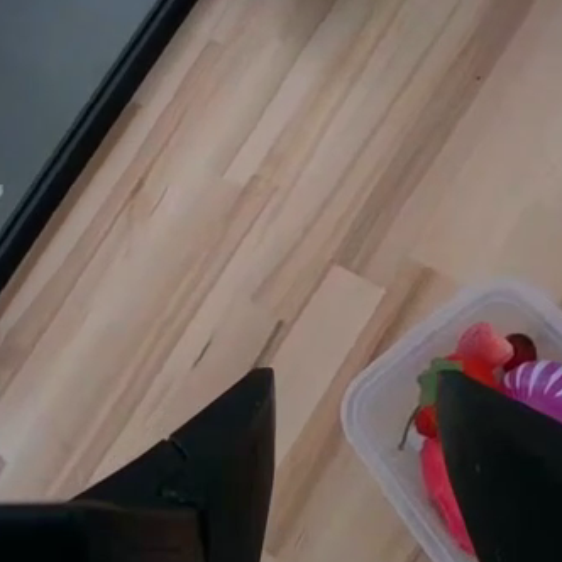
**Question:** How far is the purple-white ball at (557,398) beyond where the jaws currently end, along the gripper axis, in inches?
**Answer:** 5 inches.

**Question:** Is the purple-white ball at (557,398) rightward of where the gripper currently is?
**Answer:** Yes.

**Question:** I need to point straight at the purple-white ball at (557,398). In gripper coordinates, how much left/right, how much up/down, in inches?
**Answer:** Right 4 inches, down 3 inches.

